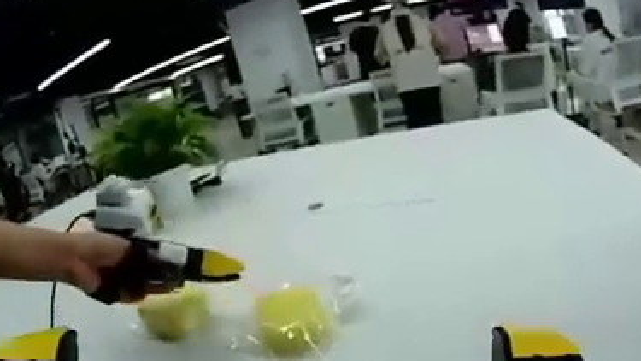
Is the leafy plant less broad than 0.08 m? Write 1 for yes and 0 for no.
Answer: 0
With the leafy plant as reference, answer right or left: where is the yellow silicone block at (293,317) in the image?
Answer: right
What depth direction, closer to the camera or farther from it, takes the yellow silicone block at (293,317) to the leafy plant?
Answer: farther
